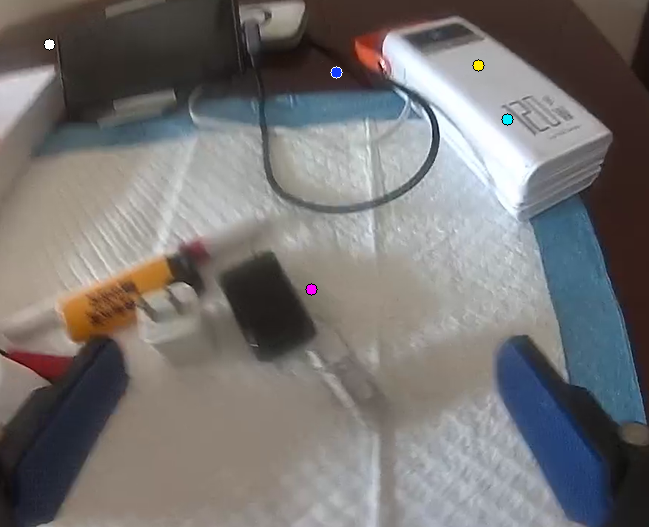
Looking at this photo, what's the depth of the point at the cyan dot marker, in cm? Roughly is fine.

21

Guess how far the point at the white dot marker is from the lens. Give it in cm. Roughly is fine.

46

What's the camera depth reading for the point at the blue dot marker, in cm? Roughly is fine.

32

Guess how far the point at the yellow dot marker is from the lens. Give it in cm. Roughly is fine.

24

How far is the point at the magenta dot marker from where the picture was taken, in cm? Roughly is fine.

22

